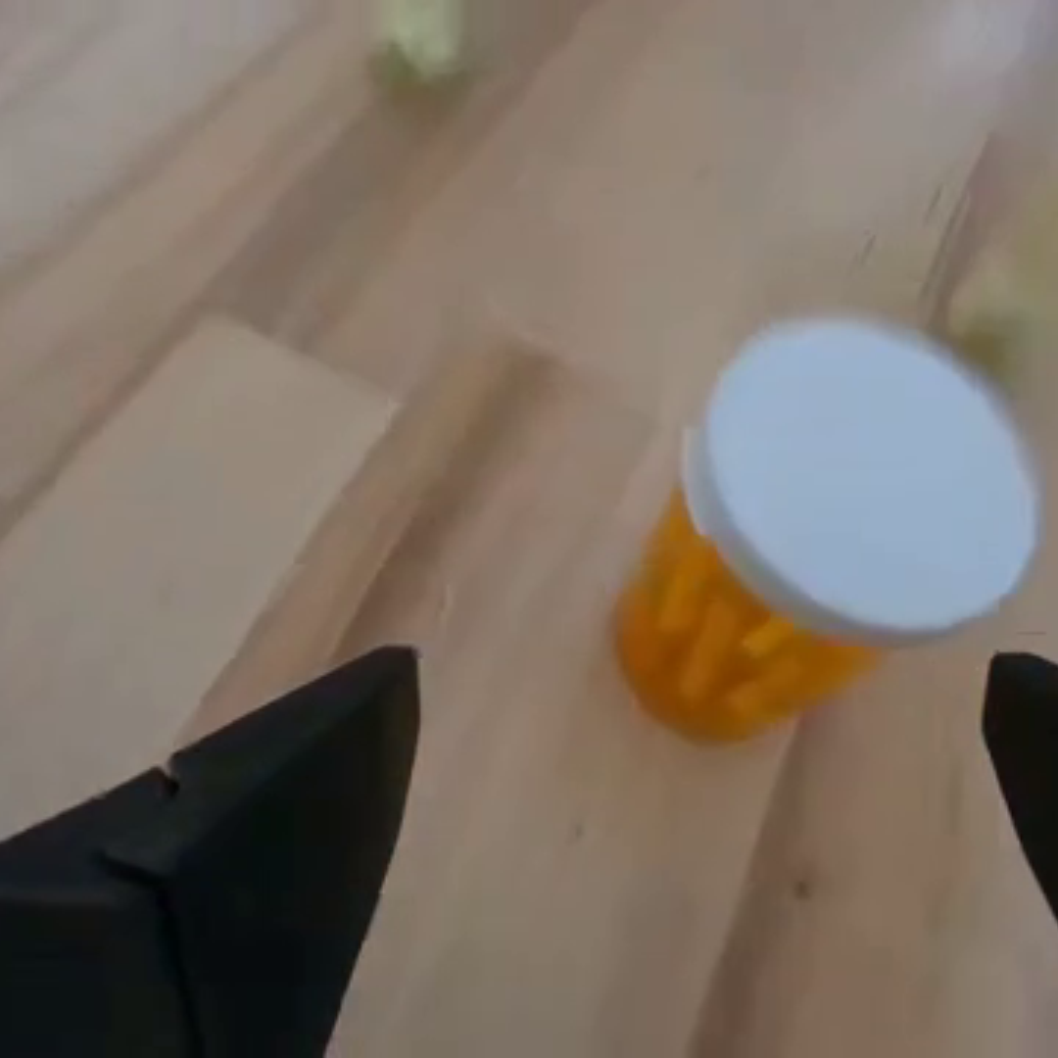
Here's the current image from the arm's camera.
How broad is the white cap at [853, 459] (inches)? 1.8
